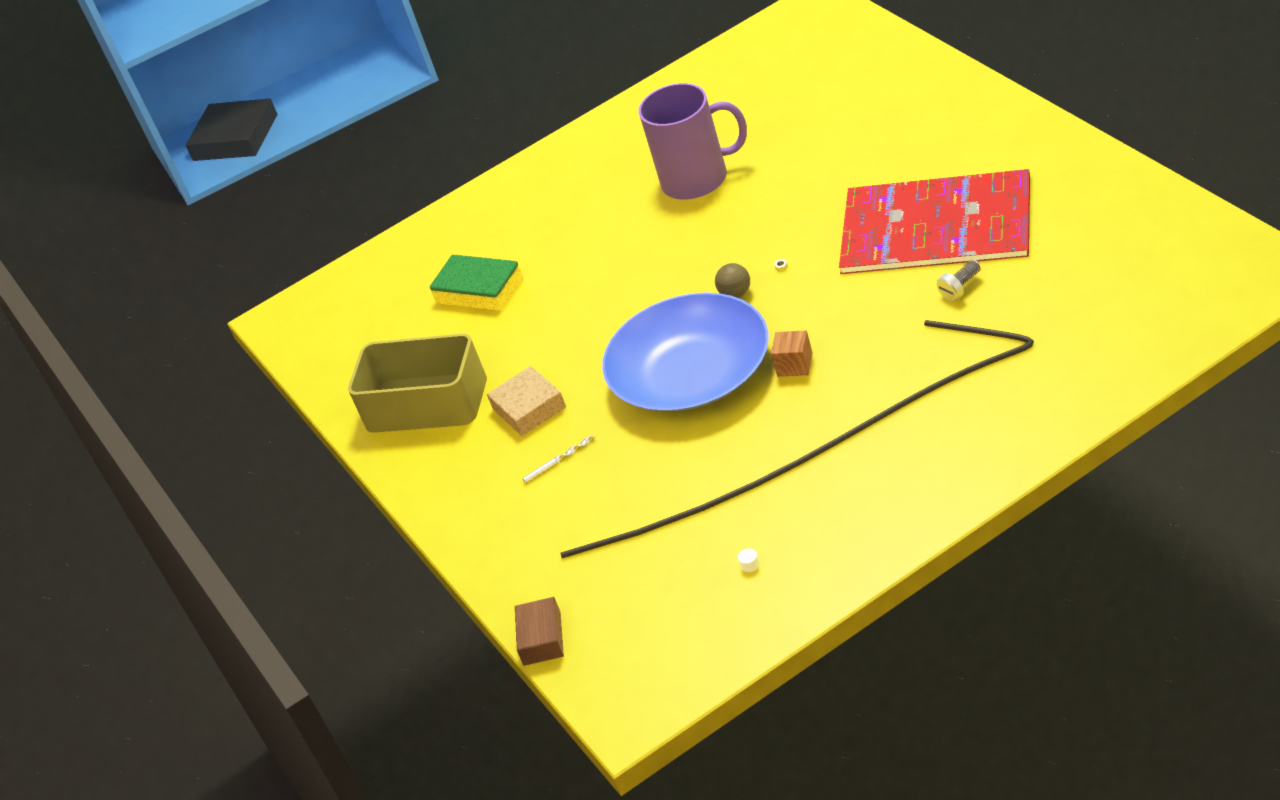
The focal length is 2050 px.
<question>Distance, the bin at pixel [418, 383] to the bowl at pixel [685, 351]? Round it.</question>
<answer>1 ft</answer>
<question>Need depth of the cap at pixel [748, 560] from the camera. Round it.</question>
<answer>6 ft</answer>
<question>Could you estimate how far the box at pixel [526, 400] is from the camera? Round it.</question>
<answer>7 ft</answer>
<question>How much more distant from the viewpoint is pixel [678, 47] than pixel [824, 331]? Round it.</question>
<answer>6 ft</answer>
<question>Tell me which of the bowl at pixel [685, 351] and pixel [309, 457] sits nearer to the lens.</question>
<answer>the bowl at pixel [685, 351]</answer>
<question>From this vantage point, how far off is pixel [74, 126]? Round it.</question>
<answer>14 ft</answer>
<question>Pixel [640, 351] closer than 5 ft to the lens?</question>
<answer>nope</answer>
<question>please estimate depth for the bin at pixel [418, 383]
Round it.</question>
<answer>8 ft</answer>
